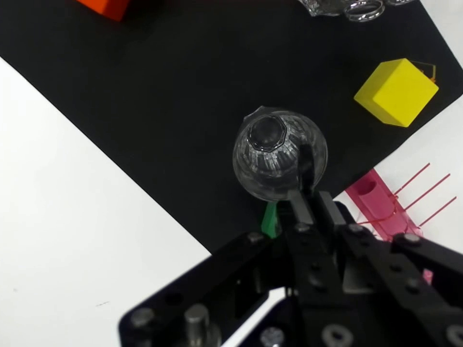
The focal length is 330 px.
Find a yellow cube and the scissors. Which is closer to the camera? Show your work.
Yellow cube: pixel (396, 92), depth ~ 32.7 cm
Scissors: pixel (360, 13), depth ~ 23.5 cm
Depths: 23.5 < 32.7
Closer: scissors
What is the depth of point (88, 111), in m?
0.372
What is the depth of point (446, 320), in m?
0.074
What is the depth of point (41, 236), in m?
0.418
